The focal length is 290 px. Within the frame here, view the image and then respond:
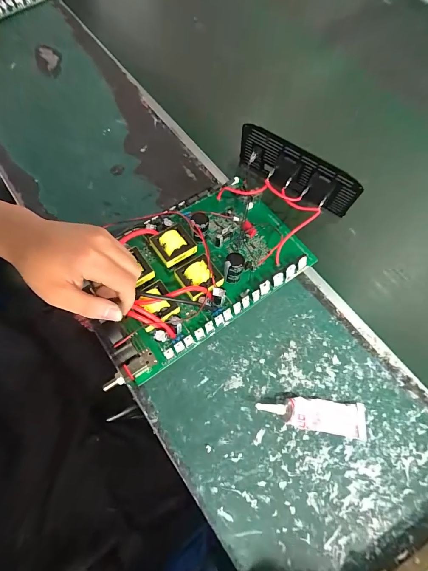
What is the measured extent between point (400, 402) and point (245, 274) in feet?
0.80

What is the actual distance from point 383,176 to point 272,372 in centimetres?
63.5

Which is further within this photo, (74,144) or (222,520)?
(74,144)

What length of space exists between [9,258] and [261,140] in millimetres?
354

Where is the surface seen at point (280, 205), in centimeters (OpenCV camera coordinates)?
(10.4, -12.5, 46.3)

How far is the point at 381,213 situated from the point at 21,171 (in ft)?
2.77

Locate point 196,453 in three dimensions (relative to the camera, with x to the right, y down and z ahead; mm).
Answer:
(-19, 184, 324)

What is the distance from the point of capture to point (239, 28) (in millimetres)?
1001

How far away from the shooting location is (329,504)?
31.1cm

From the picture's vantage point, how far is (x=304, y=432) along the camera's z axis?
1.101 ft

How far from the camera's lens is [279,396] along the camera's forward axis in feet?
1.15

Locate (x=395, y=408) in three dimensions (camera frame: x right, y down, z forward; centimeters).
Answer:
(21.6, 14.6, 34.9)

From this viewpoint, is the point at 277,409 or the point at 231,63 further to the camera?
the point at 231,63

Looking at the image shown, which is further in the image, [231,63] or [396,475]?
[231,63]

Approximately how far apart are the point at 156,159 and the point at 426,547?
599mm

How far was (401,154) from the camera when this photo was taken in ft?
2.23

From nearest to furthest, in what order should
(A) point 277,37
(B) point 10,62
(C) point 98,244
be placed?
1. (C) point 98,244
2. (B) point 10,62
3. (A) point 277,37

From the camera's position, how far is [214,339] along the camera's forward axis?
37.1 cm

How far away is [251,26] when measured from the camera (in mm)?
928

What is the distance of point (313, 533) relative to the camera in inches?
11.83

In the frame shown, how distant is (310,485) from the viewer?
317mm

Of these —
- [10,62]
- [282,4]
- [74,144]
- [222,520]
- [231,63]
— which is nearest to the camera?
[222,520]

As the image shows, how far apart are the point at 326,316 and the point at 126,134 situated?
17.45 inches
